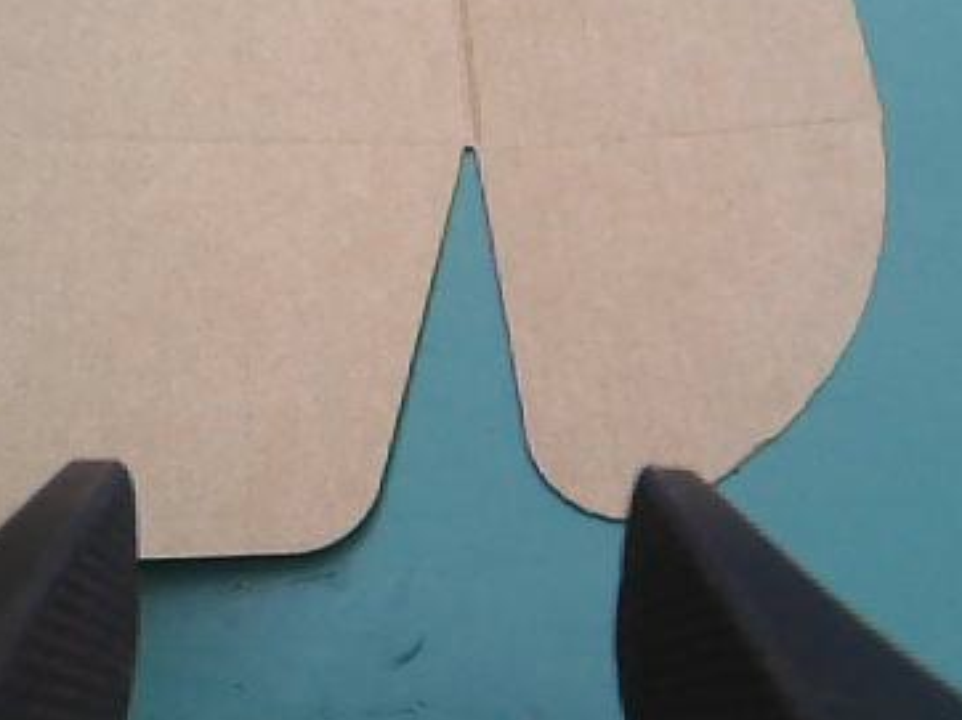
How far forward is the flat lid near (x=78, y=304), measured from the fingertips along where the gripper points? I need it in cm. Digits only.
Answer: 16.3
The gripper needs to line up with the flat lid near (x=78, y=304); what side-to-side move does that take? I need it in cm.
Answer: left 6.6
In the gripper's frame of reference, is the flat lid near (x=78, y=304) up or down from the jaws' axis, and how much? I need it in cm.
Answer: down 4.9
